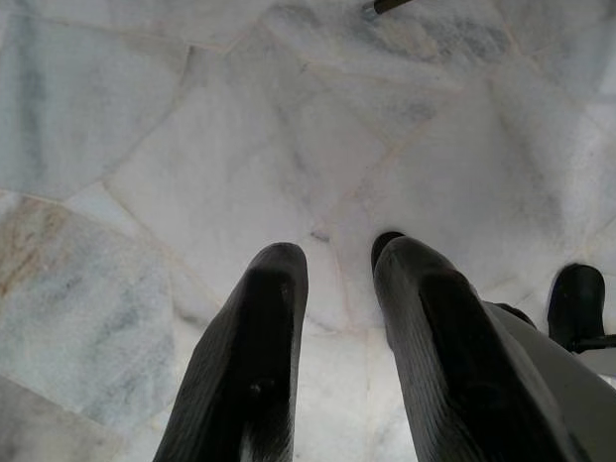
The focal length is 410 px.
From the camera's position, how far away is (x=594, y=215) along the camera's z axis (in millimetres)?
628

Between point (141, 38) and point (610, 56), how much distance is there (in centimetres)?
77.1

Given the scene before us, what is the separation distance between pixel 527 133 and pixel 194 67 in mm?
557

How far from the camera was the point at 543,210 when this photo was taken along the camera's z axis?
63.4cm

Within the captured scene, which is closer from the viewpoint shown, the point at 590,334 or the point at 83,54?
the point at 590,334

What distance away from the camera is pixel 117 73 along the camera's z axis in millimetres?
703

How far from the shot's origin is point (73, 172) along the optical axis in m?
0.709

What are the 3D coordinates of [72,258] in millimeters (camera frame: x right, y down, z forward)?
(-410, 48, 710)

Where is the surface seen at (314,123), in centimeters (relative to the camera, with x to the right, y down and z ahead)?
(1.1, -17.7, 66.7)

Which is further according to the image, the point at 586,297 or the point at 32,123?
the point at 32,123

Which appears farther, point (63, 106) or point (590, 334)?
point (63, 106)

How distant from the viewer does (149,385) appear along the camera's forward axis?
694 millimetres

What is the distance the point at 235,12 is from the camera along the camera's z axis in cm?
68.3

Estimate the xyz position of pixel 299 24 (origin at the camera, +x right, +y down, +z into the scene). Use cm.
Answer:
(-1.5, -34.5, 67.3)

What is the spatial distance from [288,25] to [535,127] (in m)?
0.435

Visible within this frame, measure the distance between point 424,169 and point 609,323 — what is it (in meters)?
0.375

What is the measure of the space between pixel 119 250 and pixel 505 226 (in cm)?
64.2

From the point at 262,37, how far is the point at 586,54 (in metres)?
0.523

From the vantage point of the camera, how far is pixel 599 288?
61.9 cm

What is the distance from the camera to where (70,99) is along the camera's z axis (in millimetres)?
712

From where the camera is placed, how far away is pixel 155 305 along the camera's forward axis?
693 millimetres
